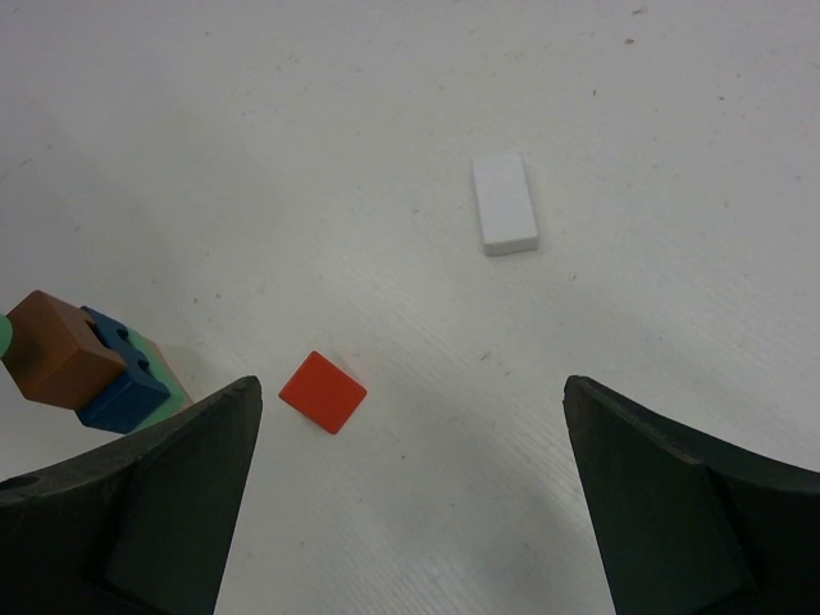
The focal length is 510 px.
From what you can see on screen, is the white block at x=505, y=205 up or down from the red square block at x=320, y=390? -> up
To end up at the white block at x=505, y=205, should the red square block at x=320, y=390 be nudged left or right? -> right
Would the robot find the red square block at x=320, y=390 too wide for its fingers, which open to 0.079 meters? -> No
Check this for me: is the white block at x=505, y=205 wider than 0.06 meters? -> No
